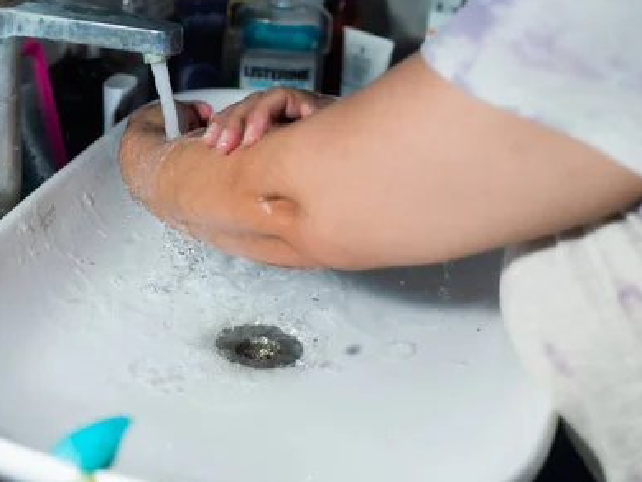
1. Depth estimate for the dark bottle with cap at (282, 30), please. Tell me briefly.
Roughly 1.63 m from the viewpoint.
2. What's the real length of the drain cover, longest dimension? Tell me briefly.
0.06 m, roughly.
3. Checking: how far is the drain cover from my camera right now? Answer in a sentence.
I'd estimate 1.26 m.
